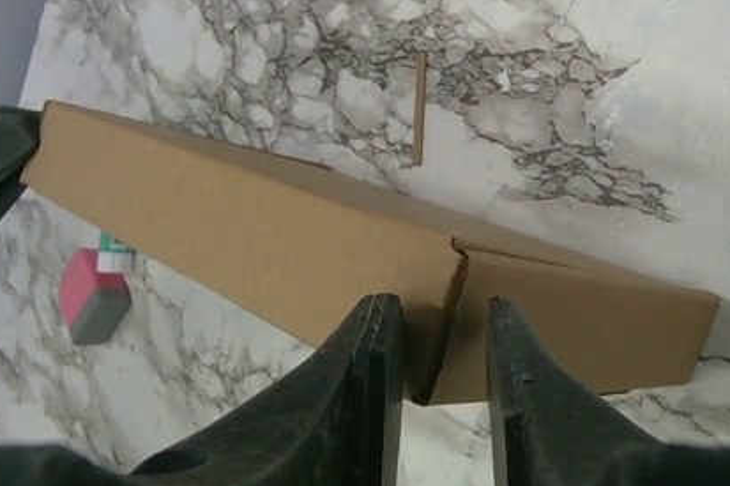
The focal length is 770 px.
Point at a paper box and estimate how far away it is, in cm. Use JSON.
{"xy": [294, 237], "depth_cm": 17.6}
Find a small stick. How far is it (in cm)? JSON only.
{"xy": [419, 129], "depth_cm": 33.3}
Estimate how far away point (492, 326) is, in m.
0.124
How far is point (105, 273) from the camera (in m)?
0.470
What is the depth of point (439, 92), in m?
0.329
